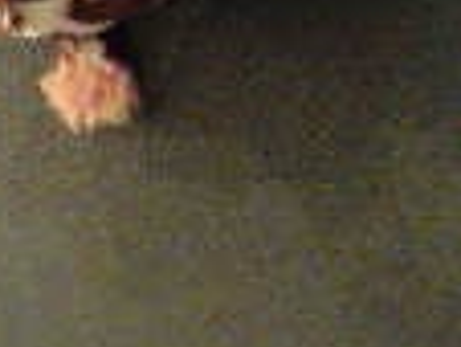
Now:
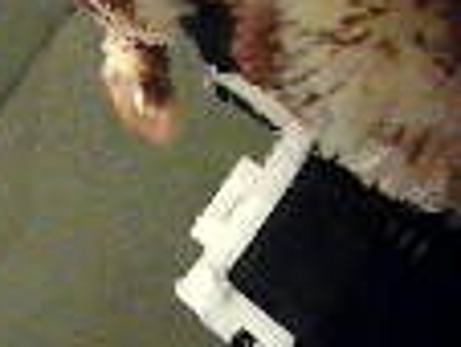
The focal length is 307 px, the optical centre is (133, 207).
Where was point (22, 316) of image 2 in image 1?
[40, 110]
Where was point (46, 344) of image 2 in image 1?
[84, 147]
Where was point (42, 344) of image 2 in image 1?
[77, 149]
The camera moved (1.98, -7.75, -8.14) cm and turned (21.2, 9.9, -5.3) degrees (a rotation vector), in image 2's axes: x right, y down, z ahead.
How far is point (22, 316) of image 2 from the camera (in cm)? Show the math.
Match in image 1: (40, 110)
Lens distortion: too large to triangulate
Estimated depth ≈ 20.6 cm
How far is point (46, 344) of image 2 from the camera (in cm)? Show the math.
Match in image 1: (84, 147)
Lens distortion: too large to triangulate
Estimated depth ≈ 19.9 cm
